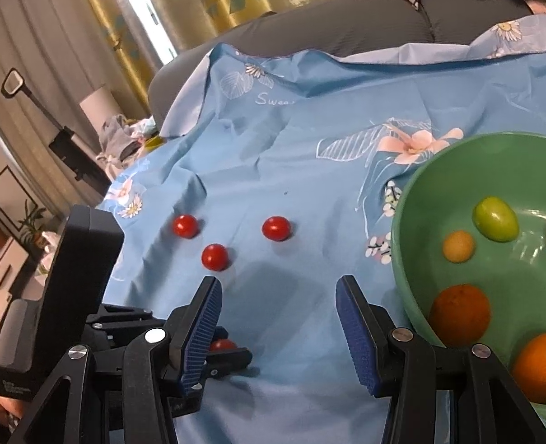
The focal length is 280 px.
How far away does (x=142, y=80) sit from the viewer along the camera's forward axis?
1.06 metres

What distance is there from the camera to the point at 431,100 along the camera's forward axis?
0.35 metres

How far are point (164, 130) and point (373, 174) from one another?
2.077ft

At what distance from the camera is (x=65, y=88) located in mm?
1085

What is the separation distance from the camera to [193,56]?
0.62 metres

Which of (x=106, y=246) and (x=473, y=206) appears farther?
(x=473, y=206)

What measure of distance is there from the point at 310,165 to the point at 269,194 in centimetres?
6.5

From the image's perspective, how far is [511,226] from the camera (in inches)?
6.35

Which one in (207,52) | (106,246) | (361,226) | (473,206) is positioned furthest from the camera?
(207,52)

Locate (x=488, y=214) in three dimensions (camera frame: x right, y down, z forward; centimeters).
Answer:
(17.3, -0.4, 17.4)

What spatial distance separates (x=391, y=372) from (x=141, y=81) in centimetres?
137.2

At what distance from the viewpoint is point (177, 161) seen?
1.726 feet

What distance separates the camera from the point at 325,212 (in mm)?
292

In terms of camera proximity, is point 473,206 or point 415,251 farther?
point 473,206

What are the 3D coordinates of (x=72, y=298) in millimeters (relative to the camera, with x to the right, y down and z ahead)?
(-88, 35, 96)

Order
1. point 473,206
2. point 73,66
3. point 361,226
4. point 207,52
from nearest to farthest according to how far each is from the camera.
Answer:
point 473,206
point 361,226
point 207,52
point 73,66

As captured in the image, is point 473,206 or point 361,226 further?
point 361,226

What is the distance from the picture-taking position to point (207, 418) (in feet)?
0.53

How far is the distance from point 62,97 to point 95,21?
50.9 centimetres

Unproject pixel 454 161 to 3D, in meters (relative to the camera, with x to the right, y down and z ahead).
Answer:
(0.136, -0.044, 0.174)

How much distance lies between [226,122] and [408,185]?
0.47 metres

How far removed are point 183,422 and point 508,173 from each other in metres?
0.32

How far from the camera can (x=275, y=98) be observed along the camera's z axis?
583 millimetres
